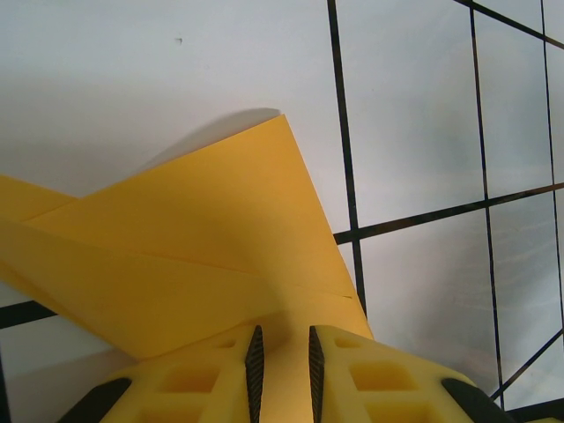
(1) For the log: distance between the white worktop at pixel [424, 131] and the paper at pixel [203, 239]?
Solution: About 11 cm.
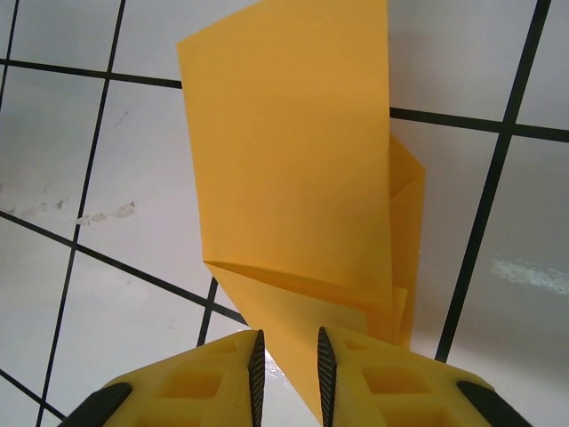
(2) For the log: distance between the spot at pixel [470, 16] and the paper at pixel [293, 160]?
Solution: About 8 cm.
